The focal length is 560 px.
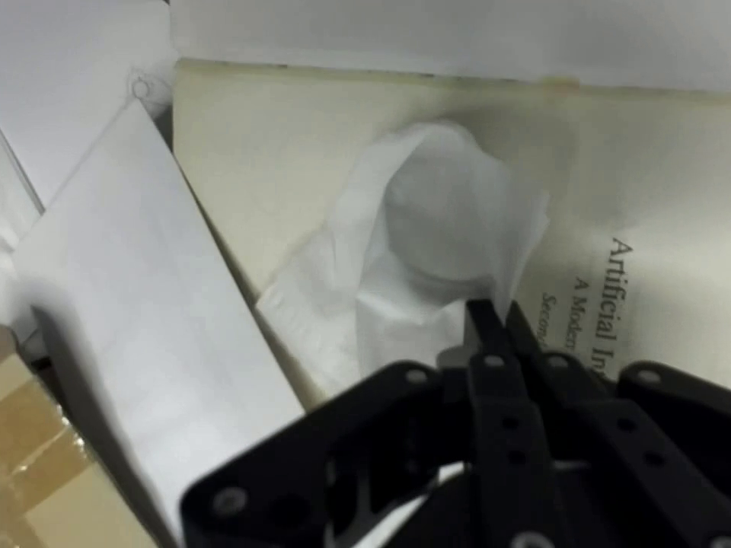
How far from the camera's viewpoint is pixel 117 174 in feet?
0.803

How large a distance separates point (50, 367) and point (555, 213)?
10.37 inches

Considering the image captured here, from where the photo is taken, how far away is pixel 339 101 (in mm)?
210

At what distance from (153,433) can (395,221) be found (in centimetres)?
15.9

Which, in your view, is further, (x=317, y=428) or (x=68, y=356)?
(x=68, y=356)

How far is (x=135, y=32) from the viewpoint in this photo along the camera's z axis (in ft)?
0.832

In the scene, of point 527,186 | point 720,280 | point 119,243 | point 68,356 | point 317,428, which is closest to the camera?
point 317,428

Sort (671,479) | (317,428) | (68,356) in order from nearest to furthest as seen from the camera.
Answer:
1. (671,479)
2. (317,428)
3. (68,356)

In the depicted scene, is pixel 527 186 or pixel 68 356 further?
pixel 68 356

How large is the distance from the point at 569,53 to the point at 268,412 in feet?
0.582

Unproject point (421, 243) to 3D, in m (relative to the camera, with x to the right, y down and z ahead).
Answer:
(0.018, -0.009, 0.174)

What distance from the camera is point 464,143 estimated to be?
6.81 inches

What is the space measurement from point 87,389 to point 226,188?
0.122 meters

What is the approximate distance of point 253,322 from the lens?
0.234 metres

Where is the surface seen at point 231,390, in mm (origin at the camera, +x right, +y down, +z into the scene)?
(-57, 49, 239)

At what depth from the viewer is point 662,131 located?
180 millimetres

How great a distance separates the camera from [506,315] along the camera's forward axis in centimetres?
15.4

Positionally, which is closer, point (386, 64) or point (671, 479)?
point (671, 479)

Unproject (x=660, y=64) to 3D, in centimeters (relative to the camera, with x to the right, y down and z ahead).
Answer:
(9.4, -6.7, 17.5)

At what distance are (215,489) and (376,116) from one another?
0.153 m

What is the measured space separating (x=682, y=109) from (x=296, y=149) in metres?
0.136

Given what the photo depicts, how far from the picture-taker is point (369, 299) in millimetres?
175

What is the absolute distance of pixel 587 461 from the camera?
9.7 cm
